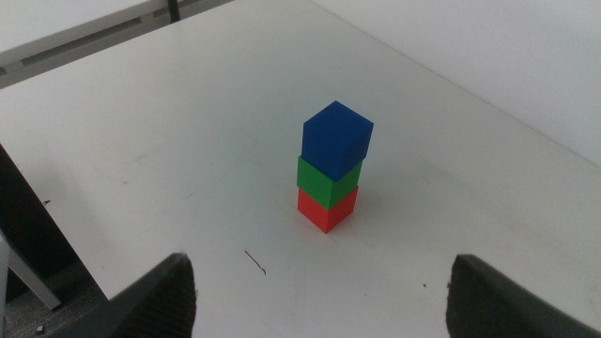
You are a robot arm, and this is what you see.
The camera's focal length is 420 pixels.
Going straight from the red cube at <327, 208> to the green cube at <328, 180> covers 4.8 cm.
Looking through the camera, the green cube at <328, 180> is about 43.8 cm away.
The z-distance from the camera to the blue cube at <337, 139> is 40.0 cm.
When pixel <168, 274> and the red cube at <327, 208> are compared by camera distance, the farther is the red cube at <327, 208>.
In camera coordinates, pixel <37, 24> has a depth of 75.9 cm.
